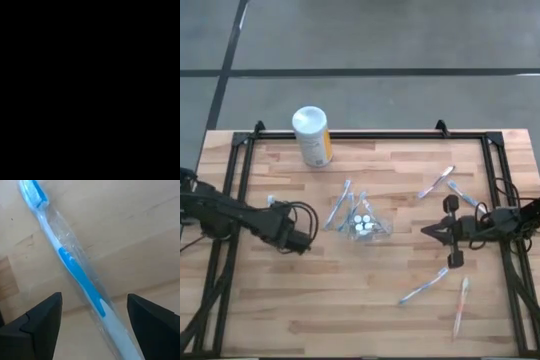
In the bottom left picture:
[request] Relative move from jaws to the wrapped toothbrush at (71, 272) (mm)?
[reply] left: 17, up: 10 and forward: 25
